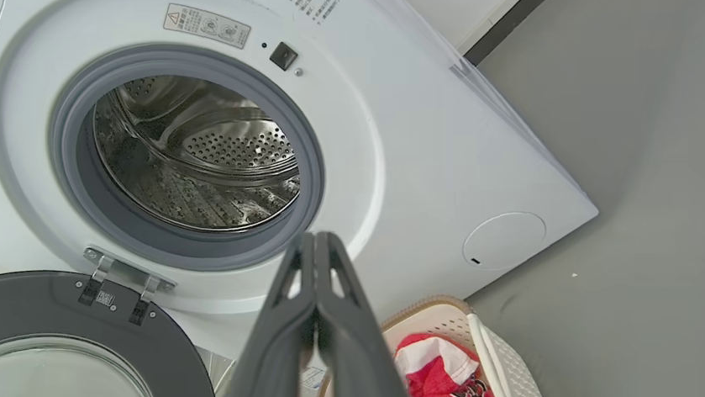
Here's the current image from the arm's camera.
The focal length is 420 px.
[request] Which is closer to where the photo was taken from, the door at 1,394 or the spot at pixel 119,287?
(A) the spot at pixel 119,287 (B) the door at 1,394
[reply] B
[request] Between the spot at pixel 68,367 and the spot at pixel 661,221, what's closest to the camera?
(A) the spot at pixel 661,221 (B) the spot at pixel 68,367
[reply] B
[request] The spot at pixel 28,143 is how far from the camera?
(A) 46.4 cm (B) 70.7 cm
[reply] A
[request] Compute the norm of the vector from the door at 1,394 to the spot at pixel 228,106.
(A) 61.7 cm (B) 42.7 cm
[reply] A
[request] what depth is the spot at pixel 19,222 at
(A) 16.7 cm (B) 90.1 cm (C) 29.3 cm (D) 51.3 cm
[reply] D
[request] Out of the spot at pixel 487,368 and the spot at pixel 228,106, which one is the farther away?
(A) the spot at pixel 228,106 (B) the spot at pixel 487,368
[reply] A
